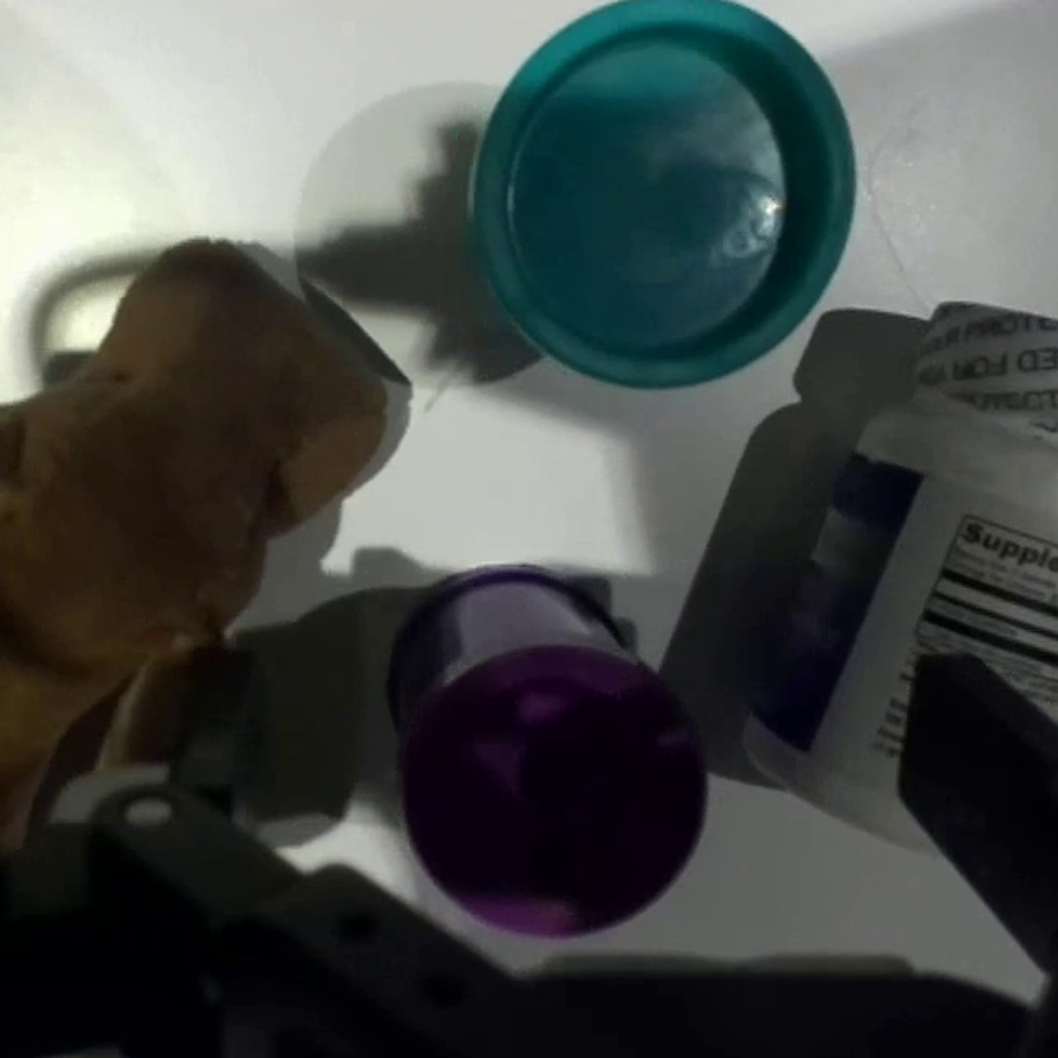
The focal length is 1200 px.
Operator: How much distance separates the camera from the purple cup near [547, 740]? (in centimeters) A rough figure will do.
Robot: I'd say 17 centimeters.
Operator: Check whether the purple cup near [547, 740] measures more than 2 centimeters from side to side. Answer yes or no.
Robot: yes
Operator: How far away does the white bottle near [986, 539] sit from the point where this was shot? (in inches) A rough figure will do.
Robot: I'd estimate 7 inches.
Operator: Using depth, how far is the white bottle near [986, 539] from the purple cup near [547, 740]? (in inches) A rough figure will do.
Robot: Estimated: 3 inches.
